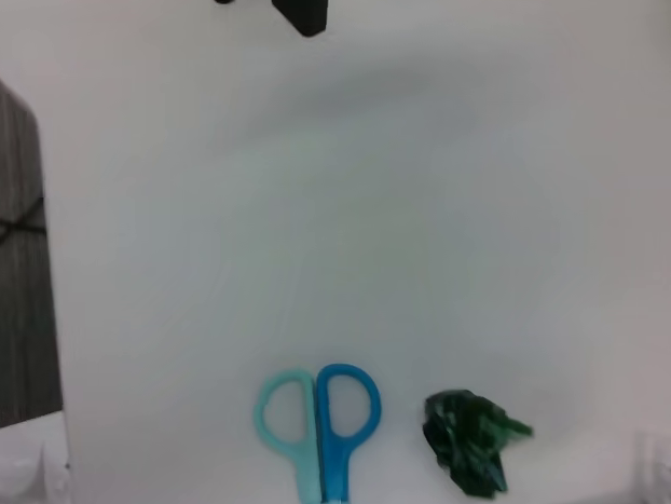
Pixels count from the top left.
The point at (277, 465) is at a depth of 26.8 centimeters.
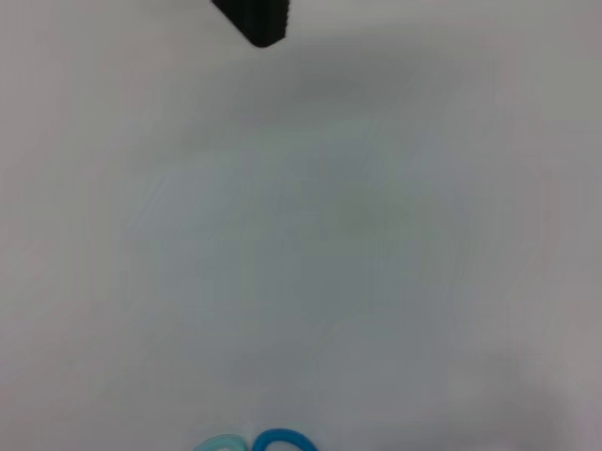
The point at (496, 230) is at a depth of 24.2 centimeters.
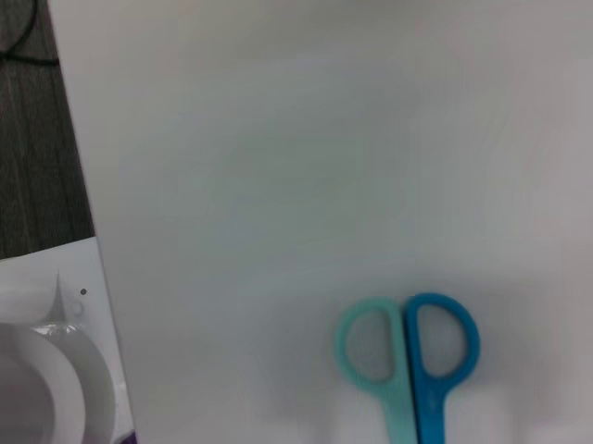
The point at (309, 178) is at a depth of 22.4 centimeters.
